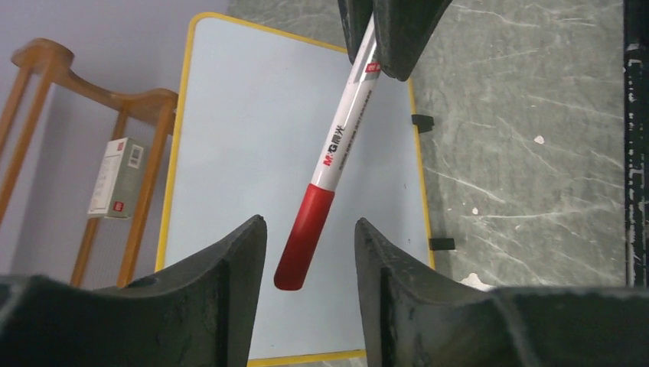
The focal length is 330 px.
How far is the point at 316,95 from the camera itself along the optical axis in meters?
0.377

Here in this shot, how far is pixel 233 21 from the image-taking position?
363mm

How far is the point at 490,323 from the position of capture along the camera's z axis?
0.041m

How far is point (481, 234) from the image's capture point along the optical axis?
377 mm

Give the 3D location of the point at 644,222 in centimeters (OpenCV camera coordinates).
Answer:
(30.3, 3.4, 30.8)

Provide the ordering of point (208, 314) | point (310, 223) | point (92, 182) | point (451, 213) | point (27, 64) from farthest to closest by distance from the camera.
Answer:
point (92, 182) → point (27, 64) → point (451, 213) → point (310, 223) → point (208, 314)

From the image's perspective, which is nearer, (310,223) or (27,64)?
(310,223)

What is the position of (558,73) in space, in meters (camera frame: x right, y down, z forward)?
(0.273, -0.131, 0.379)

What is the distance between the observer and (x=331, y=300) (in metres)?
0.309

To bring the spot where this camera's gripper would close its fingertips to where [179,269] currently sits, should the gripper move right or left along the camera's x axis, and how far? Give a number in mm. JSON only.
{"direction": "left", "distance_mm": 32}

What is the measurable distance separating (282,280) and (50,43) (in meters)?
0.465

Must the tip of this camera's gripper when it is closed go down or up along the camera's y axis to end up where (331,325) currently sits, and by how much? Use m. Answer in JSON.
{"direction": "down", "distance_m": 0.111}

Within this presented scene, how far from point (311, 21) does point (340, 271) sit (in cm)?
49.4

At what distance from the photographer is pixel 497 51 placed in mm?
422

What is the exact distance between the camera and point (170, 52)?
671 mm

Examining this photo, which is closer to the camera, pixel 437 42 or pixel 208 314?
pixel 208 314

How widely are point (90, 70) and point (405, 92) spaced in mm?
521

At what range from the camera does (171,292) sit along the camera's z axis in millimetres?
67

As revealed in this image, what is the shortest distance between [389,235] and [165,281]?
0.301 meters

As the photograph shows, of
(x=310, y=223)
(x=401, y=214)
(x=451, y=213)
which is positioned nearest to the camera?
(x=310, y=223)

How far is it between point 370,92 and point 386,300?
0.071m

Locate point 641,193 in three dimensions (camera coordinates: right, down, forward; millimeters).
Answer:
(307, 7, 315)

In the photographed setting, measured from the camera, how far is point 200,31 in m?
0.342

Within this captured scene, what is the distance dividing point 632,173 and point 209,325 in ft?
1.353

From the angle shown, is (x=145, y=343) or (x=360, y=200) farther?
(x=360, y=200)

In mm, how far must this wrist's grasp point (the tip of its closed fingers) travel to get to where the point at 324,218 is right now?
27

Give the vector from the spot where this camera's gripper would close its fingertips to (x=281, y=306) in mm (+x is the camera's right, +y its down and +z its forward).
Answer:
(-31, 89, 141)
